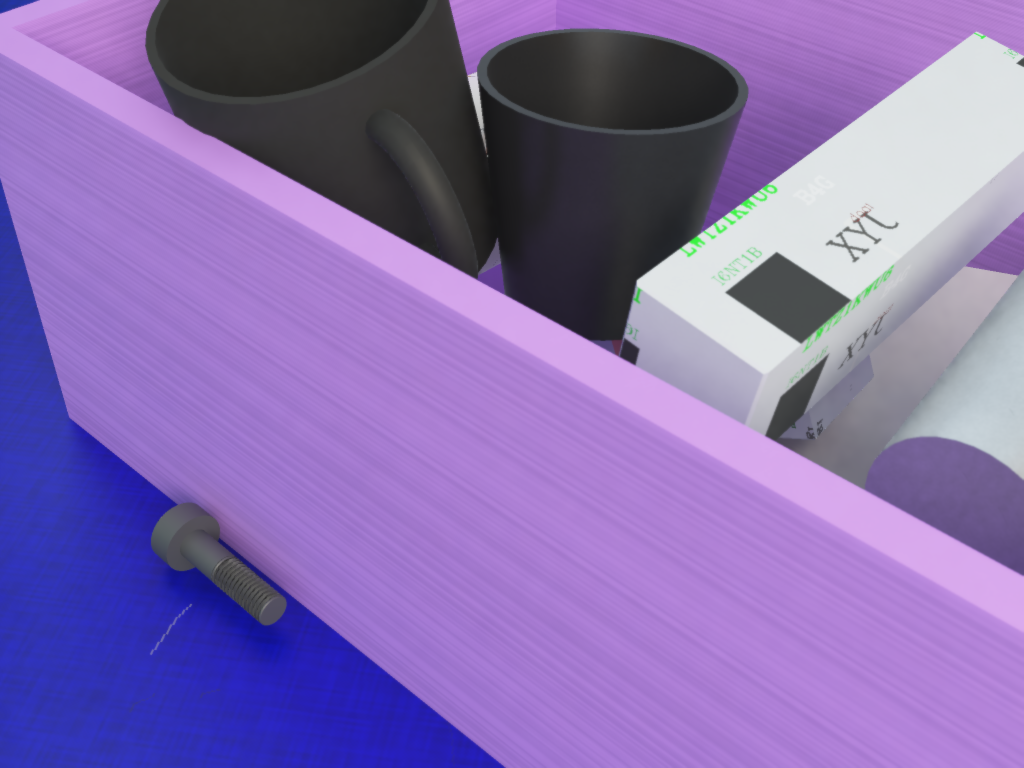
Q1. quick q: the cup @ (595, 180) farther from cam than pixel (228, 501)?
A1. no

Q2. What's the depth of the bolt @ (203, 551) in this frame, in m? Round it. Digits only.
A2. 0.46

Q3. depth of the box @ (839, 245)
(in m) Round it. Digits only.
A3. 0.34

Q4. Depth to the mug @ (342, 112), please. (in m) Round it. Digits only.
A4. 0.36

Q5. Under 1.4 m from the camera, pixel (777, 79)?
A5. yes

